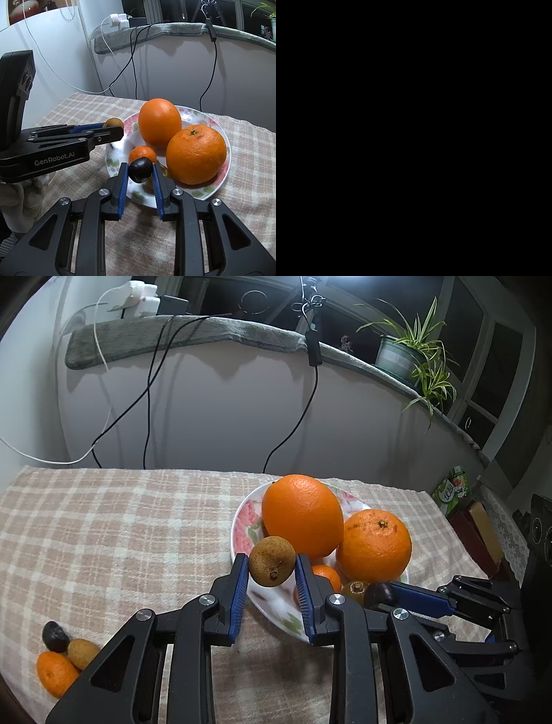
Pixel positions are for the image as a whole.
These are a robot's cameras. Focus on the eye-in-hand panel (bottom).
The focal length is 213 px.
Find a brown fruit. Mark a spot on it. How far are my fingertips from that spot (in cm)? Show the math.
Where the fingertips would meet: at (271, 560), depth ≈ 13.1 cm
Brown fruit: at (272, 561), depth ≈ 11.3 cm
Forward = object depth - fingertip depth = 11.3 - 13.1 = -1.8 cm
Right of the fingertips ≈ 0.0 cm
Down from the fingertips ≈ -0.4 cm
Straight-line distance = sqrt(forward^2 + right^2 + down^2) = sqrt((-1.8)^2 + 0.0^2 + (-0.4)^2) = 1.8 cm
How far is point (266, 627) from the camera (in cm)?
14.5
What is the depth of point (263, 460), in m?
0.454
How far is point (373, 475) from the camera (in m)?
0.561
